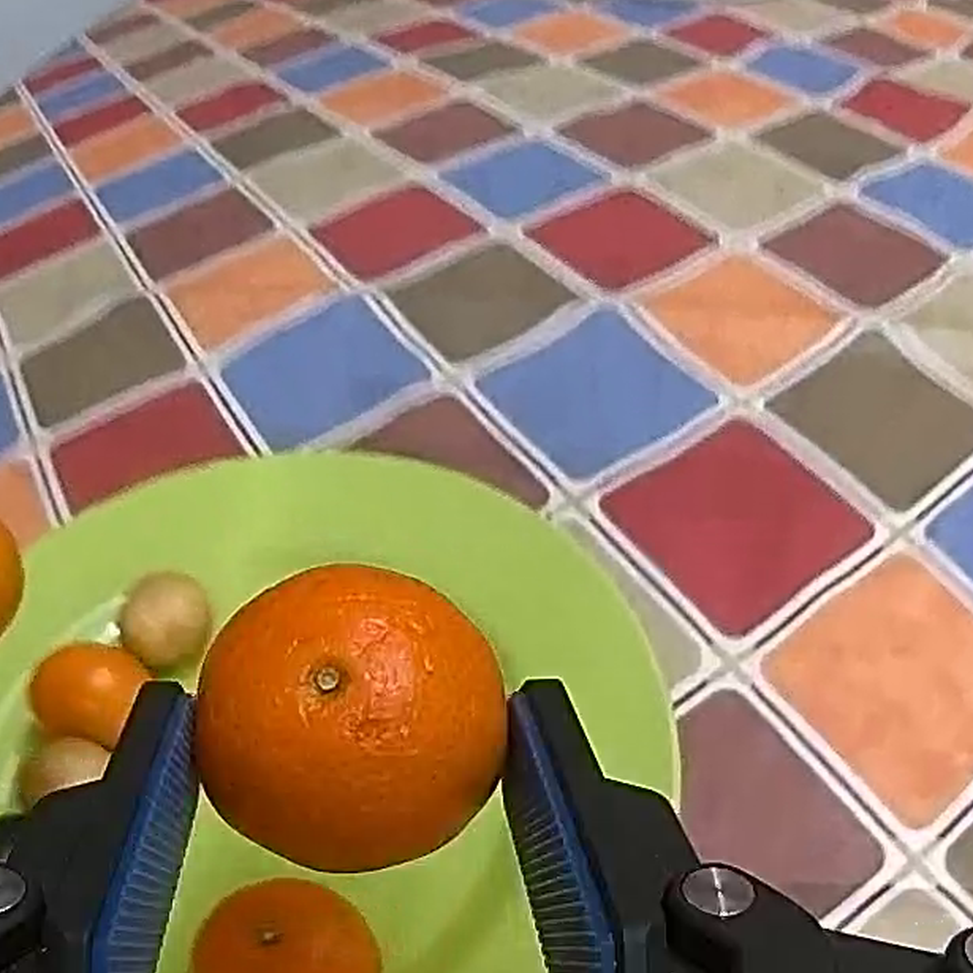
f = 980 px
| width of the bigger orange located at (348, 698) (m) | 0.038 |
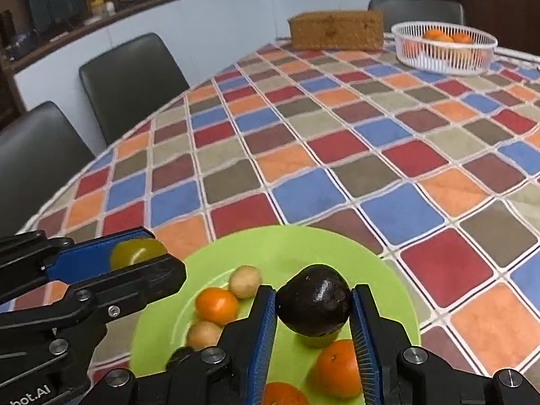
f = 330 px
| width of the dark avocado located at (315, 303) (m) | 0.028 |
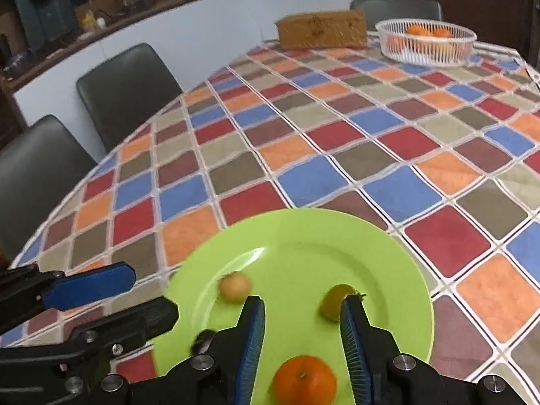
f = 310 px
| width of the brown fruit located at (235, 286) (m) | 0.028 |
